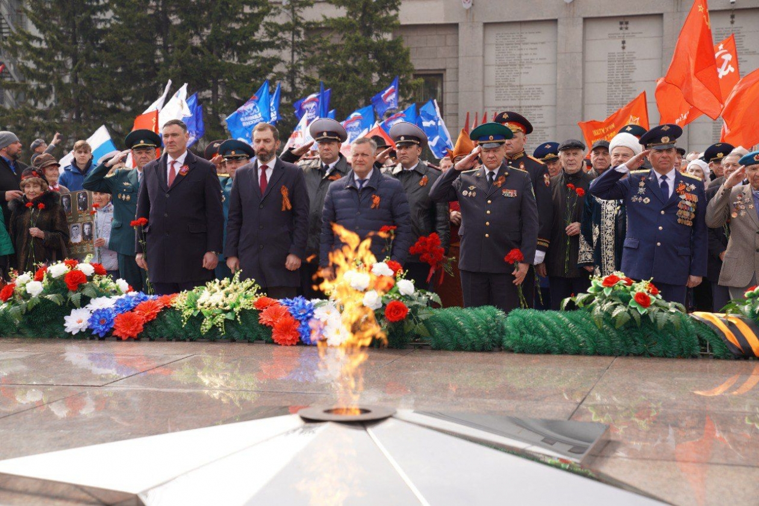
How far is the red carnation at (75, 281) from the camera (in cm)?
652.3
